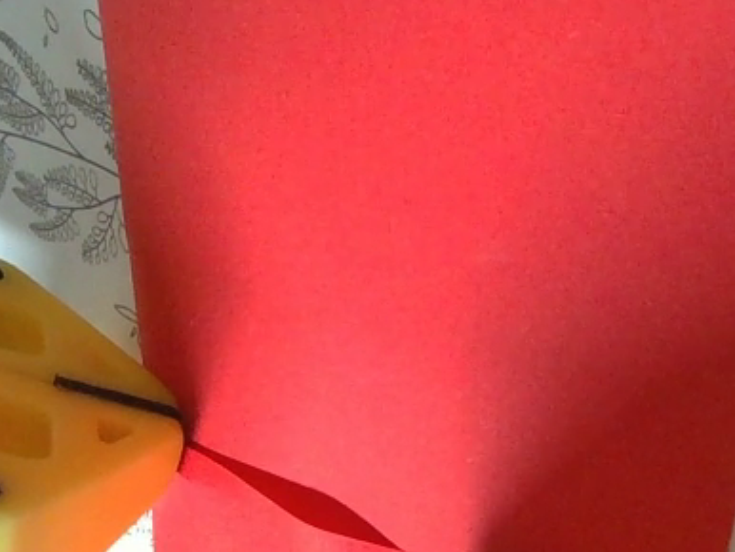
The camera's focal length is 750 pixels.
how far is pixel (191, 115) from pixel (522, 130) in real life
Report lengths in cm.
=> A straight line from pixel (522, 130) to pixel (191, 115) would be 5.4 centimetres long.
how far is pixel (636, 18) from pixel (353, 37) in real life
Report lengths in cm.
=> A straight line from pixel (353, 37) to pixel (636, 18) would be 3.4 centimetres long.
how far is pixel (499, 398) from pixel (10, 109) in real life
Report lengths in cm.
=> A straight line from pixel (10, 109) to pixel (499, 398) would be 11.2 centimetres long.
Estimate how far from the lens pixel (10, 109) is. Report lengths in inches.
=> Measured from the camera, pixel (10, 109) is 5.8 inches away.
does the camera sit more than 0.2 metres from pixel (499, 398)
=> No
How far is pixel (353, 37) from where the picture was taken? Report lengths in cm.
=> The depth of pixel (353, 37) is 8.8 centimetres.
